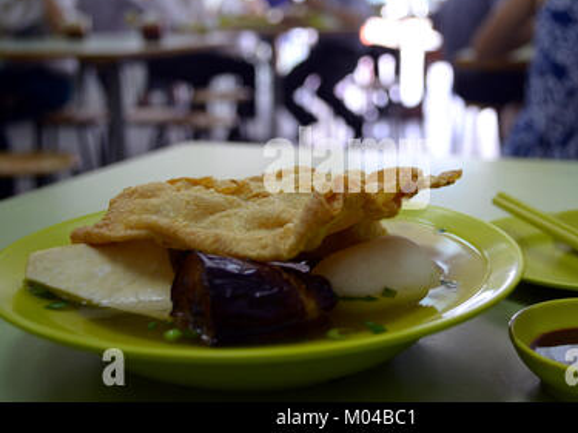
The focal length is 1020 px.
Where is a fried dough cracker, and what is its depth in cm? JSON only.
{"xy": [256, 211], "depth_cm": 40.0}
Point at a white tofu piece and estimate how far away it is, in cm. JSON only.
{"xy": [108, 276], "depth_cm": 38.8}
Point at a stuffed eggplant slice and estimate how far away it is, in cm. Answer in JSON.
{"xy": [247, 298], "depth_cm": 35.6}
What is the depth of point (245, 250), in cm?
37.1
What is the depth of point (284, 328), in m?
0.362
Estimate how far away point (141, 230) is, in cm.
38.6
